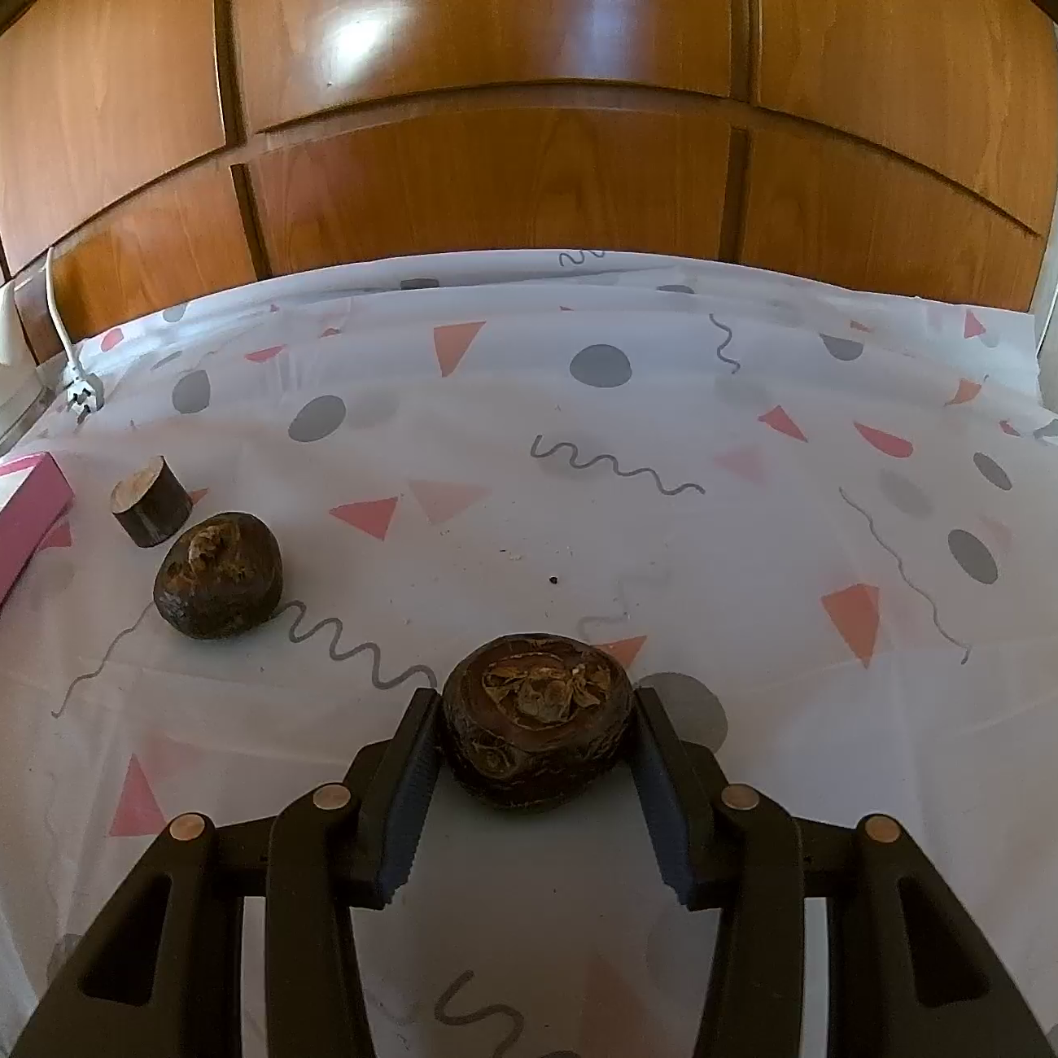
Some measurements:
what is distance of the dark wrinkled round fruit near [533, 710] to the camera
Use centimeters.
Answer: Depth: 9.9 cm.
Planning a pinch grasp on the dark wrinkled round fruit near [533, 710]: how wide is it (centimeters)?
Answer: Somewhere near 4.0 cm.
